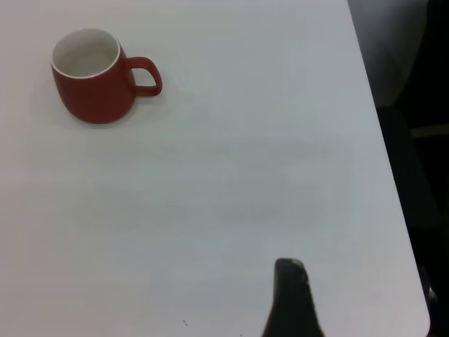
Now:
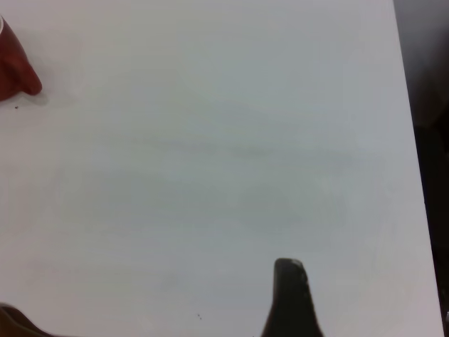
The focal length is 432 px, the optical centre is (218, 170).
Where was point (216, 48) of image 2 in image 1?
[171, 51]
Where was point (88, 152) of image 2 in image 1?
[50, 173]
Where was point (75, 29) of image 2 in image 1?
[23, 48]
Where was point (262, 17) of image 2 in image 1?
[214, 15]
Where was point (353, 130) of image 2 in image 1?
[316, 119]
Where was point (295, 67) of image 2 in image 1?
[253, 62]
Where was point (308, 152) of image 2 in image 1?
[274, 147]
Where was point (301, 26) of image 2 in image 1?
[254, 20]
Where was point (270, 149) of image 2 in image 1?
[236, 148]
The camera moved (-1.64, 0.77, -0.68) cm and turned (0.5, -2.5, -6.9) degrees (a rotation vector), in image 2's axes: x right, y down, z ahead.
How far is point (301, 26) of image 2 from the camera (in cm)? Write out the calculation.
Match in image 1: (254, 20)
Lens distortion: small
Without the rotation = (254, 20) rotated by (-0.5, 2.5, 6.9) degrees = (291, 30)
Parallax in x = 291 − 301 = -10 px
Pixels from centre = 291 − 218 = 73 px
Depth = (focal length × move right − pixels from centre × move ahead) / parallax = (432 × (-1.64) − 73 × (-0.68)) / (-10) = (-708.48 − (-49.64)) / (-10) = -658.84 / (-10) = 65.9 cm
